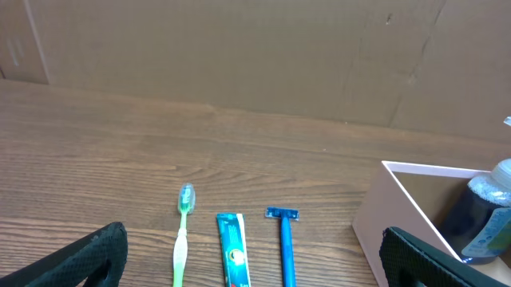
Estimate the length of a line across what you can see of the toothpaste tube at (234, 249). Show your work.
Actual size ≈ 2.4 cm
Opposite edges: (222, 251), (246, 249)
Apparent size = sqrt((246 - 222)^2 + (251 - 249)^2) = 24 px
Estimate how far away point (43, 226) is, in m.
0.272
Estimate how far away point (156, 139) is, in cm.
45.1
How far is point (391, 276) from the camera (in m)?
0.088
